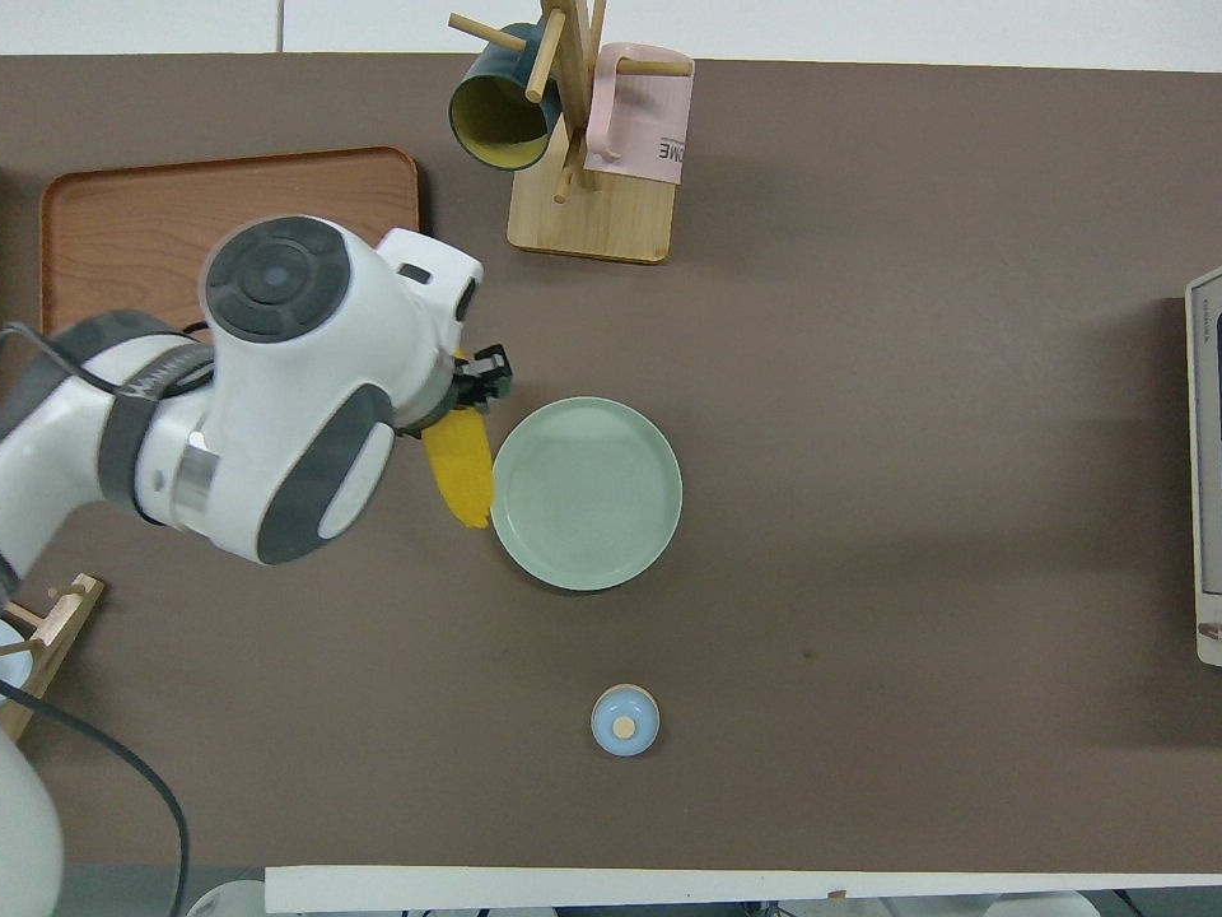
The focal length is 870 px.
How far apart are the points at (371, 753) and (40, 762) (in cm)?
30.9
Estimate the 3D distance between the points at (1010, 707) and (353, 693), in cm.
63.3
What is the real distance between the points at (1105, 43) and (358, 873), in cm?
110.5
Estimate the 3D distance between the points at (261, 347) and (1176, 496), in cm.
82.9
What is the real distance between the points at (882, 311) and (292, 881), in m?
0.792
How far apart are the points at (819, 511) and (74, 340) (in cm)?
62.2
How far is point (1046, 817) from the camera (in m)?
0.820
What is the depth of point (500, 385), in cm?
85.7
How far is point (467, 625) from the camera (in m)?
0.843
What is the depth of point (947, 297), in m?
0.873
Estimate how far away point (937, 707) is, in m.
0.836
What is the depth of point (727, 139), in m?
0.883
